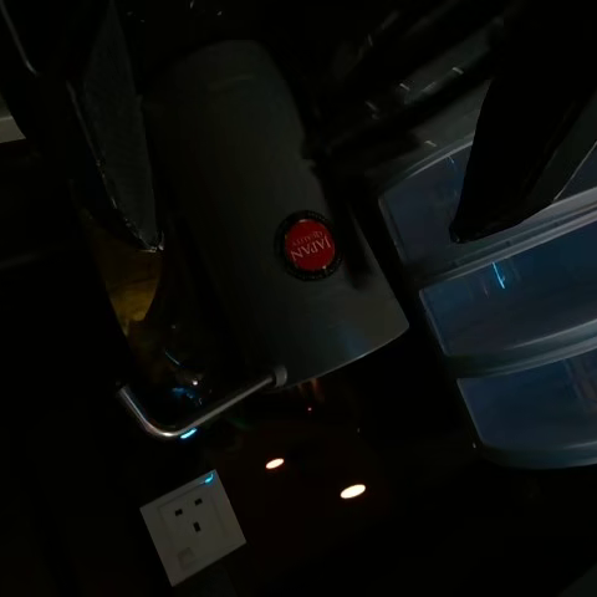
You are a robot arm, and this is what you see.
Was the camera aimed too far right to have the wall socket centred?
yes
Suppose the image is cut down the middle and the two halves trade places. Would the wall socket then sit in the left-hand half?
no
